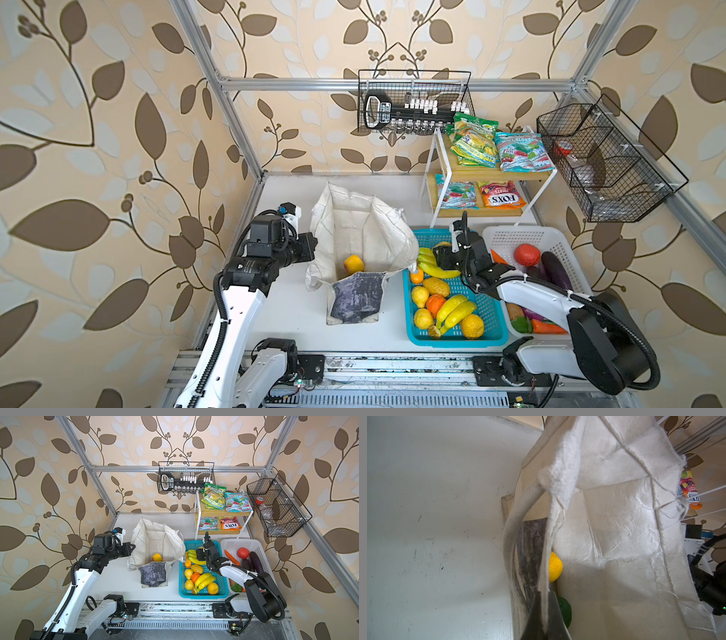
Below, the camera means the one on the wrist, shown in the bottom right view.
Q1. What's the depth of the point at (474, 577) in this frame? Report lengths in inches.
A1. 11 inches

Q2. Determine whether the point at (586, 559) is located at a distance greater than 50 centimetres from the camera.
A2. no

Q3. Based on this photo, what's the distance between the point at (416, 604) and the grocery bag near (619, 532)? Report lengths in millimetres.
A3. 400 millimetres

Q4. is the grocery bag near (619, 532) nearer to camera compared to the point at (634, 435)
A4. no

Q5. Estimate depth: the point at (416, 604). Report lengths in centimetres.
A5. 22 centimetres

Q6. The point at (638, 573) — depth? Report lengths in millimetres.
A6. 256 millimetres

